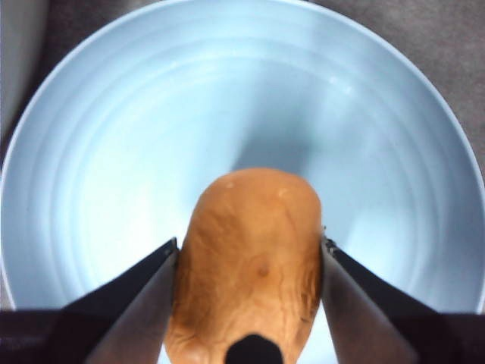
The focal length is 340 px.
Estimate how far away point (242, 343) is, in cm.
8.5
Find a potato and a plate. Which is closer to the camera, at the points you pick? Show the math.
Potato: pixel (248, 274), depth ≈ 10.6 cm
Plate: pixel (187, 92), depth ≈ 15.2 cm
Comparison: 10.6 < 15.2
Answer: potato
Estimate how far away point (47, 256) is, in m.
0.165
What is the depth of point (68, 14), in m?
0.160
